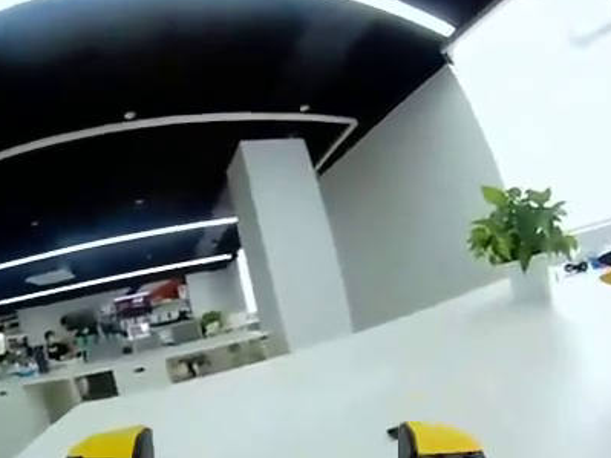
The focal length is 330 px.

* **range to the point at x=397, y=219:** 3.11 m
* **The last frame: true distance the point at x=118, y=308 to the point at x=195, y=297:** 1.15 m
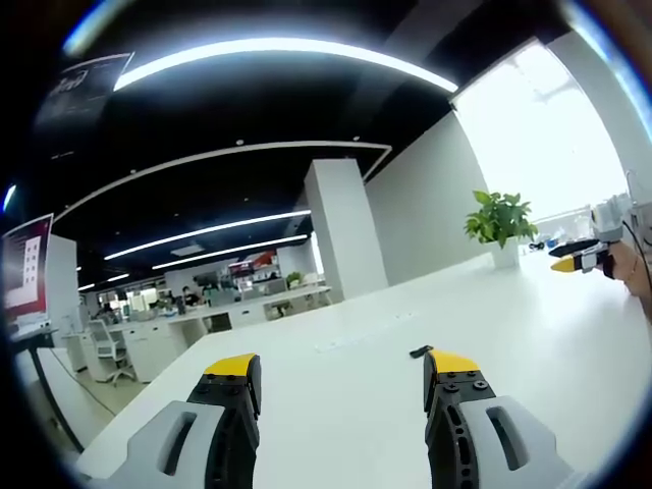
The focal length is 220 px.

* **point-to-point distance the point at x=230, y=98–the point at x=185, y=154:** 0.94 m
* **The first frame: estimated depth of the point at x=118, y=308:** 3.96 m
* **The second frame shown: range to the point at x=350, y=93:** 1.79 m
